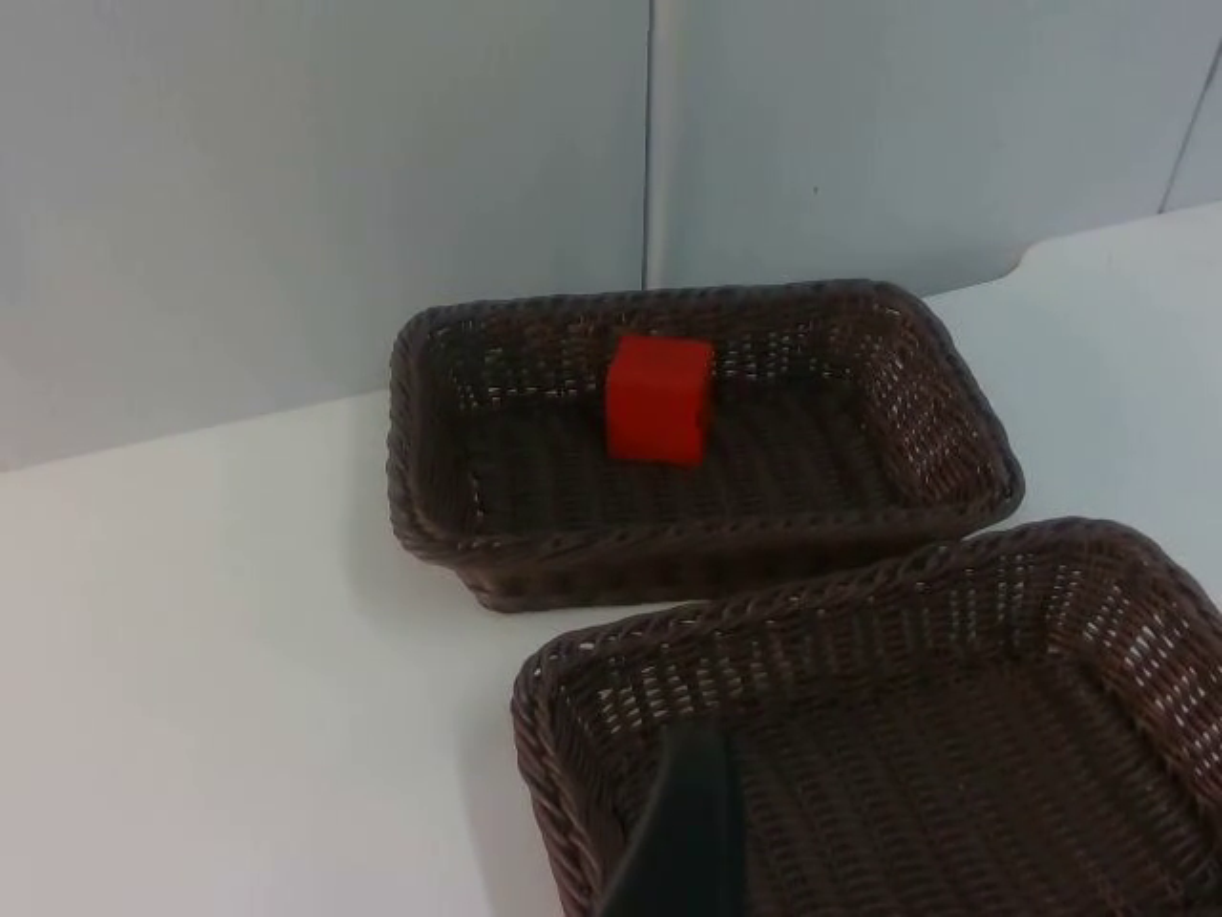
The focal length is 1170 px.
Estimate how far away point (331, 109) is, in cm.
56.5
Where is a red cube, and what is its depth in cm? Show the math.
Pixel: (659, 377)
Edge pixels: (652, 461), (662, 339)
Apparent size = sqrt((662 - 652)^2 + (461 - 339)^2) = 122 px
Real size ≈ 6.4 cm
Distance = focal length * real size / apparent size = 1170 * 6.4 / 122 = 61.4 cm
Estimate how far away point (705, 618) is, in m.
0.489
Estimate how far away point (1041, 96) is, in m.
0.726
